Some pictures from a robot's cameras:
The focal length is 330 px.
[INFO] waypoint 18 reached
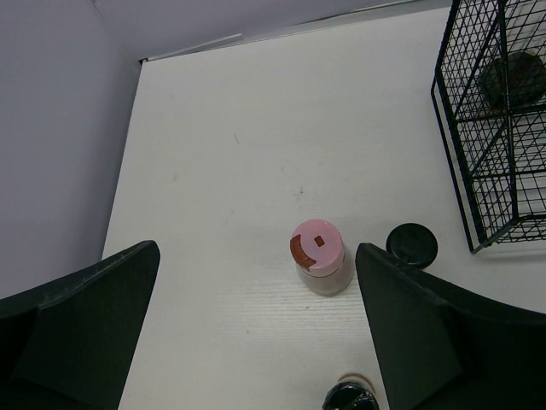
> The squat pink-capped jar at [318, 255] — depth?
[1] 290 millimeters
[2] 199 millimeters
[1]
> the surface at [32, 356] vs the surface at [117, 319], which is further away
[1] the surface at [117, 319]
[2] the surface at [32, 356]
[1]
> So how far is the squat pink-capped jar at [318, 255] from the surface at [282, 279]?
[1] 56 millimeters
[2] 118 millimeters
[2]
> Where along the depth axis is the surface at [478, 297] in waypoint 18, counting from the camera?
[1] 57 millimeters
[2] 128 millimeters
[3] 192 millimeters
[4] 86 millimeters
[4]
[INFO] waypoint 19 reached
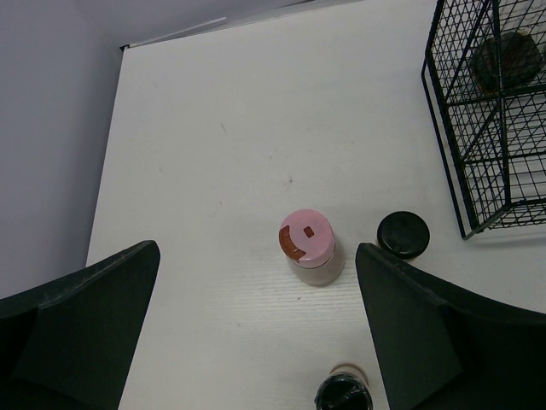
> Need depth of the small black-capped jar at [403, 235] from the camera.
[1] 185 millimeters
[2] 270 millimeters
[2]
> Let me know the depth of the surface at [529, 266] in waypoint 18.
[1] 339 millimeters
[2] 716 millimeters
[1]
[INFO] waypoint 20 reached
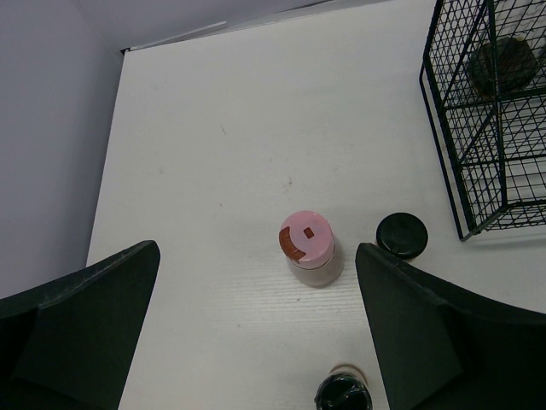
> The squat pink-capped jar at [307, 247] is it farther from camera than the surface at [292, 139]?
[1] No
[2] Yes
[1]
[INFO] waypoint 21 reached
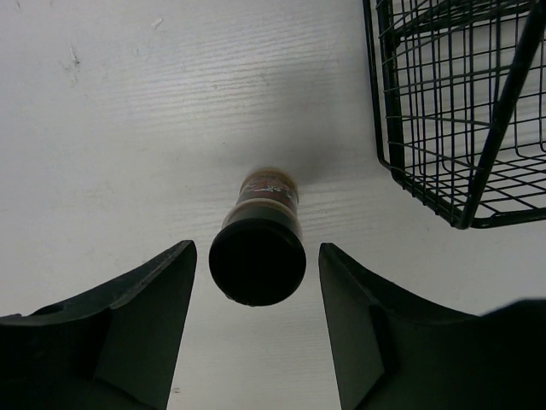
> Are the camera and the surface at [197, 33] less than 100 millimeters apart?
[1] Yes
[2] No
[2]
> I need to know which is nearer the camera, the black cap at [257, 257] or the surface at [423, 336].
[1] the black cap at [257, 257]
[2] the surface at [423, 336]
[2]
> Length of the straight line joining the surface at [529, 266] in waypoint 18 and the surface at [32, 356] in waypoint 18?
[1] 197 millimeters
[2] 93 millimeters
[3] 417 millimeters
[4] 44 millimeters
[3]
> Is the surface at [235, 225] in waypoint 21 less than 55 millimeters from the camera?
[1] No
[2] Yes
[1]
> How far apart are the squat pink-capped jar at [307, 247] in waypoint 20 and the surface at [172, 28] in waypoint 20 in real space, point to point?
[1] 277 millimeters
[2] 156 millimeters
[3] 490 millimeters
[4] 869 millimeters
[3]
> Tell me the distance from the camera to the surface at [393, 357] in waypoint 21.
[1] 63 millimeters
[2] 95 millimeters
[1]
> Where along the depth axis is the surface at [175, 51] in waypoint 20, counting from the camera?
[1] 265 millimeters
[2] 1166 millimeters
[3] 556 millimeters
[3]
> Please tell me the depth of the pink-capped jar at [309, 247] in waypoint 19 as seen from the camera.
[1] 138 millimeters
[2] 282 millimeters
[2]
